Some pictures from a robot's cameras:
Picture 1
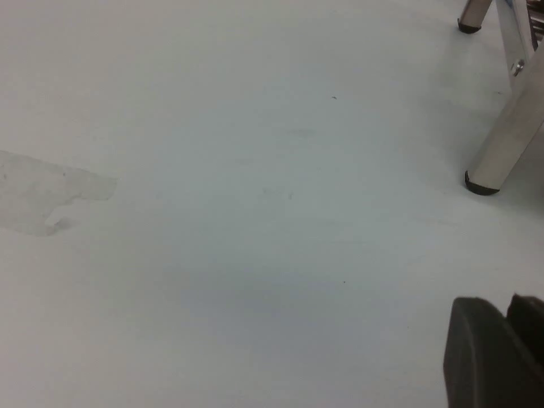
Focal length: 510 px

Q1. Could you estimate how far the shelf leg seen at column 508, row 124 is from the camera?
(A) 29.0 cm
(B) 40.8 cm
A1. (A) 29.0 cm

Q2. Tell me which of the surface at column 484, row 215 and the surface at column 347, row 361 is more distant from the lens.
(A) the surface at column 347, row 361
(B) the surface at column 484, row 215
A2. (B) the surface at column 484, row 215

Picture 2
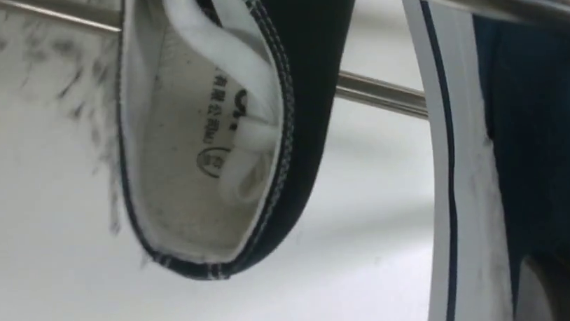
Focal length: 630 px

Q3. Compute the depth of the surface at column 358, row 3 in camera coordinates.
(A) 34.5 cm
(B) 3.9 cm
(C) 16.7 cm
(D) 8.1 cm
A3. (A) 34.5 cm

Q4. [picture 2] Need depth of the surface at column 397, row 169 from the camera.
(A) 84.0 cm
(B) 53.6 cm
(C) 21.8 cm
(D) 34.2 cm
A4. (D) 34.2 cm

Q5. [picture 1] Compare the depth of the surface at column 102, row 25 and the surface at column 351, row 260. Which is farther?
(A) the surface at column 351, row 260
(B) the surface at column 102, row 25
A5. (B) the surface at column 102, row 25

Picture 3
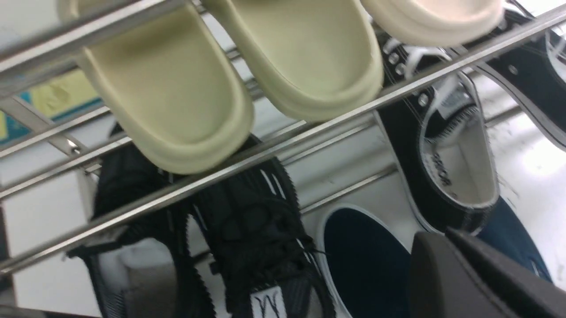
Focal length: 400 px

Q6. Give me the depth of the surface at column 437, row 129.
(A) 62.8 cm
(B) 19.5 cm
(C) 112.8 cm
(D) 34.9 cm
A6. (D) 34.9 cm

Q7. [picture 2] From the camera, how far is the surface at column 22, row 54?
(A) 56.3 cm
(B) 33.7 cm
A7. (B) 33.7 cm

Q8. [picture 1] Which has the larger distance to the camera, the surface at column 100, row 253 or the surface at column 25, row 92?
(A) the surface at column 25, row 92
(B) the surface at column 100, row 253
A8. (A) the surface at column 25, row 92

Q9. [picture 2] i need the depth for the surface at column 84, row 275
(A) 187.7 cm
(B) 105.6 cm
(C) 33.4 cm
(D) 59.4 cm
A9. (C) 33.4 cm

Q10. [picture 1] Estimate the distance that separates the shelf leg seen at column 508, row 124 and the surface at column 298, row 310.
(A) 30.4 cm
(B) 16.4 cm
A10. (B) 16.4 cm

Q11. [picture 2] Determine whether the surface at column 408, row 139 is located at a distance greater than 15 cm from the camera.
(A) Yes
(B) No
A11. (A) Yes

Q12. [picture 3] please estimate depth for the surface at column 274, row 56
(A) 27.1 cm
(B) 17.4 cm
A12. (A) 27.1 cm

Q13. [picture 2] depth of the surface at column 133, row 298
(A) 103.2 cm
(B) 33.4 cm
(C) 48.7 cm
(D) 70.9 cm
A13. (B) 33.4 cm

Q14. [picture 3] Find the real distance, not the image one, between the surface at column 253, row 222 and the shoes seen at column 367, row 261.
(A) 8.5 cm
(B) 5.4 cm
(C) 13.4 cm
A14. (C) 13.4 cm

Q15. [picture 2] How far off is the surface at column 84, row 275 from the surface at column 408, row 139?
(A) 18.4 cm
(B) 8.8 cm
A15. (A) 18.4 cm

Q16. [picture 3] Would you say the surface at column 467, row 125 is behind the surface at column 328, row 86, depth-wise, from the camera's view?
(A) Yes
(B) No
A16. (A) Yes

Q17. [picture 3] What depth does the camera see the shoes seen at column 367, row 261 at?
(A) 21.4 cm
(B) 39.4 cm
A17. (B) 39.4 cm

